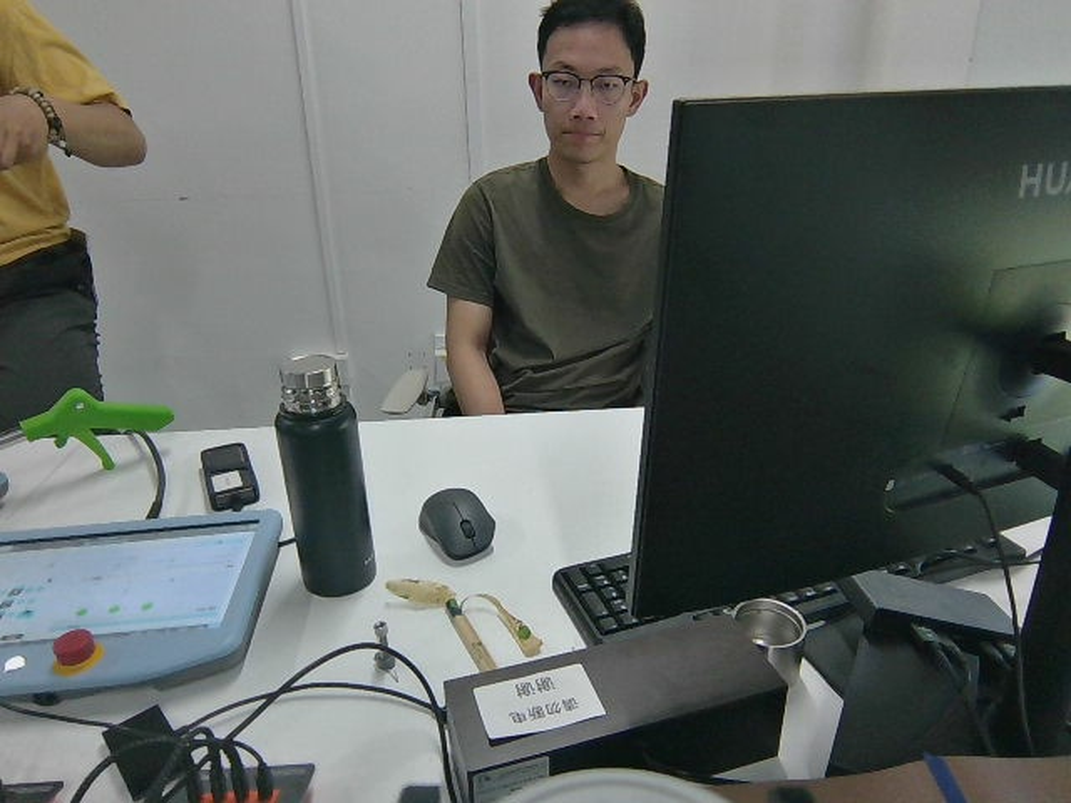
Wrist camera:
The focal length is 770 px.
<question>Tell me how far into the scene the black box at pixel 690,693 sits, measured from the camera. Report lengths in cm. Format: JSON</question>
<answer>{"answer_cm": 52.9}</answer>
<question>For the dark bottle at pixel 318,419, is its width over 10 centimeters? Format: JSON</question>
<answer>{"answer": false}</answer>
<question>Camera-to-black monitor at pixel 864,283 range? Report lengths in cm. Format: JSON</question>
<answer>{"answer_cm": 42.5}</answer>
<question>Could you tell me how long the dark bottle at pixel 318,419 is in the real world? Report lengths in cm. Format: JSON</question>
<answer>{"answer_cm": 23.0}</answer>
